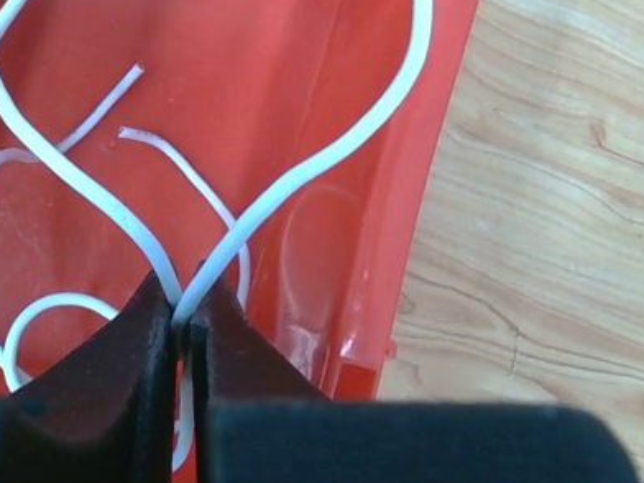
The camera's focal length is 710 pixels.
Question: Which one is farther, camera-wise: the point at (50, 209) or the point at (109, 393)?
Answer: point at (50, 209)

Question: Can you tell how far the point at (188, 258) is from the camera? In cm, please.
Answer: 19.2

Question: Camera-to-point at (214, 147) range? In cm, please.
Answer: 19.3

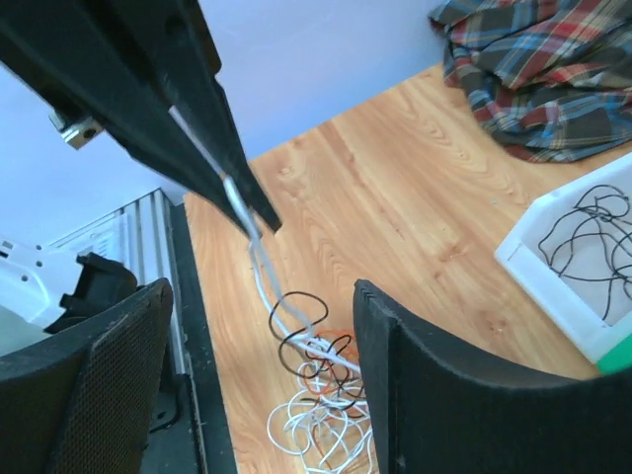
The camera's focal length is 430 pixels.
Question: Which one is farther, camera-wise: the point at (277, 40) or the point at (457, 405)?
Answer: point at (277, 40)

Question: Can you tell how far the point at (135, 267) is from the camera? In cm, please.
Answer: 60.6

Question: Camera-to-point at (243, 68) range? In cm, please.
Answer: 62.7

